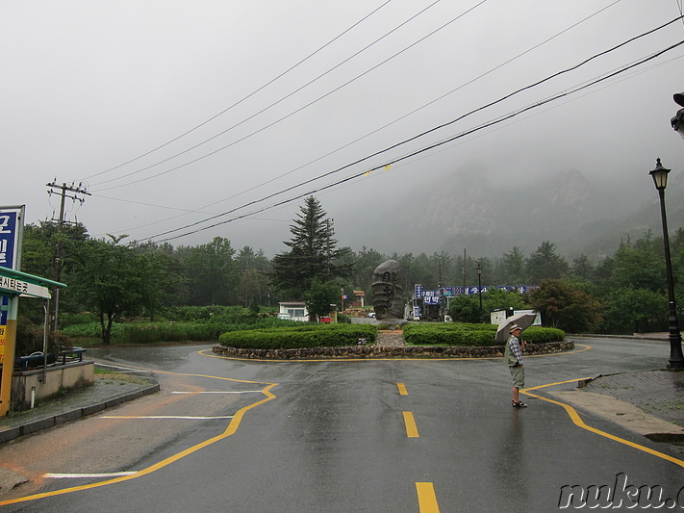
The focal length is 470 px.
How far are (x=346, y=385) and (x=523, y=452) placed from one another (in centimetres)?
632

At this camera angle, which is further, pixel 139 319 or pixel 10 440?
pixel 139 319

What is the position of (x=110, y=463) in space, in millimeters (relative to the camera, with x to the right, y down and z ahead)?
(-3042, 2717, 6218)

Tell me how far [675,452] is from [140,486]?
662cm

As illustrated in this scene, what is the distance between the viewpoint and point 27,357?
10.5 m

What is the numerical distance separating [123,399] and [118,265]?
887 inches

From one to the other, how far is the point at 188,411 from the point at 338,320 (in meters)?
42.7

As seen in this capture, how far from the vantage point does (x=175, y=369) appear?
18.1 m

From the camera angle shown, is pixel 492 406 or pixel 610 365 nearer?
pixel 492 406

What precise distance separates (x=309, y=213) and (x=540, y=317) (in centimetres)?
3816

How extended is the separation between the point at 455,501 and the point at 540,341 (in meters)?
17.2

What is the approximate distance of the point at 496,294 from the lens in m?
45.7

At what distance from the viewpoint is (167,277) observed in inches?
1410

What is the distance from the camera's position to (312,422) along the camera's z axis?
26.3ft

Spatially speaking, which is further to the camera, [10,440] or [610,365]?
[610,365]

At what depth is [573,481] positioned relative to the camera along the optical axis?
4.99 metres

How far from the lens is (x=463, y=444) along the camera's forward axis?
6.39 metres

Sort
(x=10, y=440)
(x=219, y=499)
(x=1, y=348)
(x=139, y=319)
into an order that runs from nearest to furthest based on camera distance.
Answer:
(x=219, y=499)
(x=10, y=440)
(x=1, y=348)
(x=139, y=319)

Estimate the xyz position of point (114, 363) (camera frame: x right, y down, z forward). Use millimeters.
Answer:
(-9962, 4674, 20708)

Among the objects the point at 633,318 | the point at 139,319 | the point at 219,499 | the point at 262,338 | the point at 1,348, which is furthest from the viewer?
the point at 139,319

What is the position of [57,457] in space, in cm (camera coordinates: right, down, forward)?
(-397, 280, 661)

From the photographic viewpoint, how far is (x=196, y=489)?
16.4ft

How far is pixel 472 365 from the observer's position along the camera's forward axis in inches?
625
